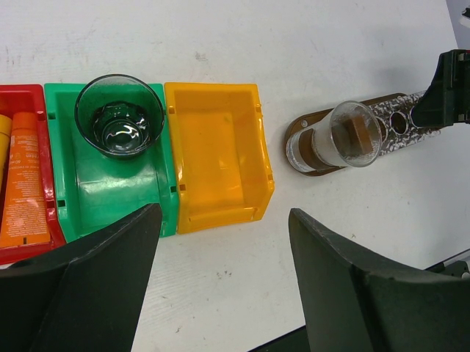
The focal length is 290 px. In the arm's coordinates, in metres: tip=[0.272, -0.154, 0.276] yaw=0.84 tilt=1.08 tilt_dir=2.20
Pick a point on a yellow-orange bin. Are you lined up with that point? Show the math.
Yellow-orange bin: pixel (222, 168)
Going straight down, the gripper lands at: (169, 218)
Gap right in the picture ~ 0.081 m
Gap up in the picture ~ 0.074 m
Picture right, in the arm's axes = (cos(yaw), sin(yaw)) = (cos(0.84), sin(0.84)) = (0.667, 0.745)
Picture up, in the arm's axes = (-sin(yaw), cos(yaw)) = (-0.745, 0.667)
Move = gap right * picture right + gap up * picture up = 0.081 * (0.667, 0.745) + 0.074 * (-0.745, 0.667) = (-0.001, 0.110) m
Target = tip + move = (0.272, -0.154) + (-0.001, 0.110) = (0.271, -0.044) m
Distance to move = sqrt((-0.001)**2 + 0.110**2) = 0.110 m
Lined up (within 0.02 m)? 0.110 >= 0.02, so no
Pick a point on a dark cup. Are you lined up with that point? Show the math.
Dark cup: pixel (120, 114)
Going straight down, the gripper lands at: (169, 218)
Gap right in the picture ~ -0.062 m
Gap up in the picture ~ 0.118 m
Picture right, in the arm's axes = (cos(yaw), sin(yaw)) = (cos(0.84), sin(0.84)) = (0.667, 0.745)
Picture up, in the arm's axes = (-sin(yaw), cos(yaw)) = (-0.745, 0.667)
Move = gap right * picture right + gap up * picture up = -0.062 * (0.667, 0.745) + 0.118 * (-0.745, 0.667) = (-0.129, 0.033) m
Target = tip + move = (0.272, -0.154) + (-0.129, 0.033) = (0.143, -0.121) m
Distance to move = sqrt((-0.129)**2 + 0.033**2) = 0.133 m
Lined up (within 0.02 m)? 0.133 >= 0.02, so no
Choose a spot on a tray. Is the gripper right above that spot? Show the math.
Tray: pixel (100, 188)
Going straight down, the gripper lands at: (169, 218)
Gap right in the picture ~ -0.081 m
Gap up in the picture ~ 0.036 m
Picture right, in the arm's axes = (cos(yaw), sin(yaw)) = (cos(0.84), sin(0.84)) = (0.667, 0.745)
Picture up, in the arm's axes = (-sin(yaw), cos(yaw)) = (-0.745, 0.667)
Move = gap right * picture right + gap up * picture up = -0.081 * (0.667, 0.745) + 0.036 * (-0.745, 0.667) = (-0.081, -0.036) m
Target = tip + move = (0.272, -0.154) + (-0.081, -0.036) = (0.191, -0.190) m
Distance to move = sqrt((-0.081)**2 + (-0.036)**2) = 0.089 m
Lined up (within 0.02 m)? 0.089 >= 0.02, so no
